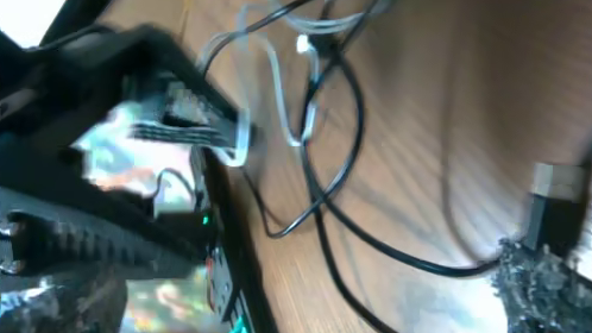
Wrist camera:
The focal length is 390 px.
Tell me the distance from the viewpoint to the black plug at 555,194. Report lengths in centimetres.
Around 13.2 centimetres
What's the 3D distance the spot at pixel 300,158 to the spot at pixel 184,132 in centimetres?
Around 12.5 centimetres
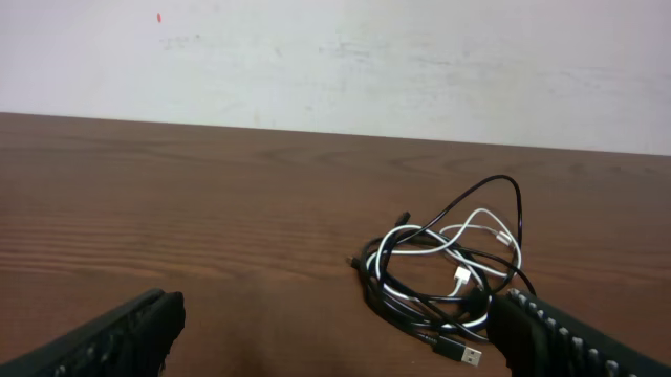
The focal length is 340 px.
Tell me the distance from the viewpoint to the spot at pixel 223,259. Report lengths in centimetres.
Around 33.0 centimetres
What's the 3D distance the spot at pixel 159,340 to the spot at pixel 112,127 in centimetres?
Around 57.5 centimetres
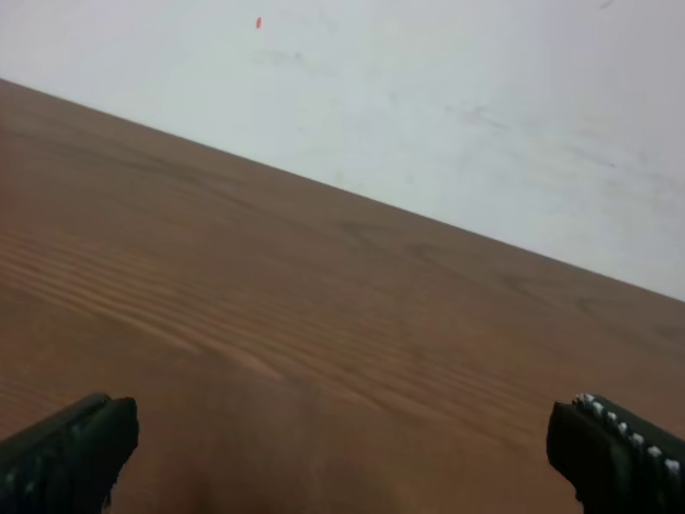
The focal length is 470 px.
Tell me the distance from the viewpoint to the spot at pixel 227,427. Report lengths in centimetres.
Around 27.9 centimetres
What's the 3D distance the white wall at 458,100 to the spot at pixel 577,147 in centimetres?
Around 15.1 centimetres
